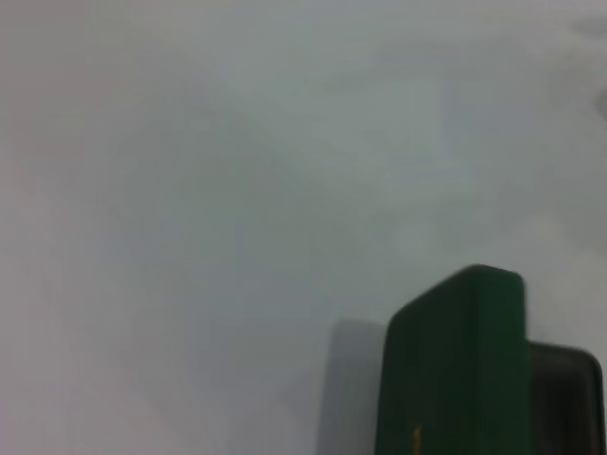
Question: Tell me how far into the scene the point at (448, 269) sits, measured from the camera. In meters, please.
Answer: 0.283 metres

Question: how far away is the point at (439, 205) from the camera in this shot
In meters, please.
Answer: 0.294 metres

Question: How far is the point at (328, 305) from where the picture was taken? In meters, please.
Answer: 0.275 metres

Question: How far do you reckon the point at (585, 315) is from the point at (439, 205)? In meters, please.
Answer: 0.071 metres

Question: Please tell me the depth of the point at (240, 190) as seen from the camera. In meters, please.
Answer: 0.291 metres

Question: I want to know how far the point at (599, 322) is from the camera. In meters, please.
Answer: 0.280 metres

Question: At what distance from the camera does the point at (585, 315) appear? In meters, please.
Answer: 0.282 metres

